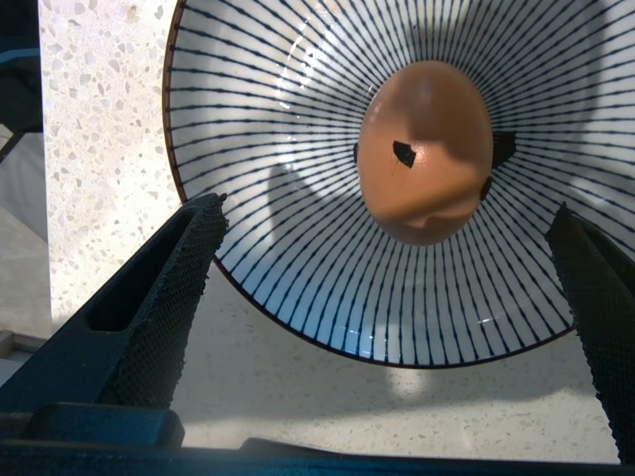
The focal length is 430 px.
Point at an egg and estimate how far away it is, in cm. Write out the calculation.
Pixel: (425, 134)
Opposite edges: (404, 242), (445, 63)
Size in the image = sqrt((445 - 404)**2 + (242 - 63)**2) = 184 px
Physical size ~ 5.6 cm
Distance = focal length * physical size / size in the image = 430 * 5.6 / 184 = 13.1 cm
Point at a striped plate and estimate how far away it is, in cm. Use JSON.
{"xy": [607, 77], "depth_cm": 14.6}
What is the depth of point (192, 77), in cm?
13.8
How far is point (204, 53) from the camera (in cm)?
13.7
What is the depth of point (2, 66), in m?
0.65
